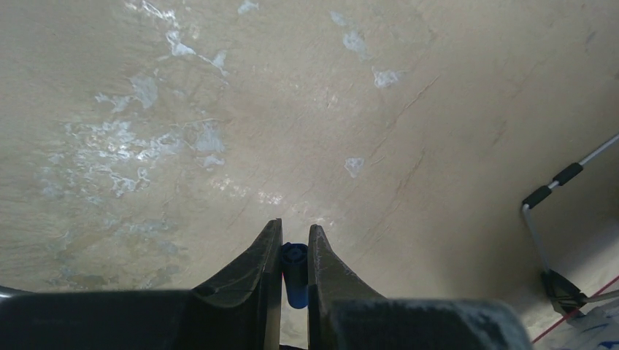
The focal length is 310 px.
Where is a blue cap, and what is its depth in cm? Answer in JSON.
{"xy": [295, 270], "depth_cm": 11.5}
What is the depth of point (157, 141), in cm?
20.5
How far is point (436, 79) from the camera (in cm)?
24.2
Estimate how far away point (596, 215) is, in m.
0.344
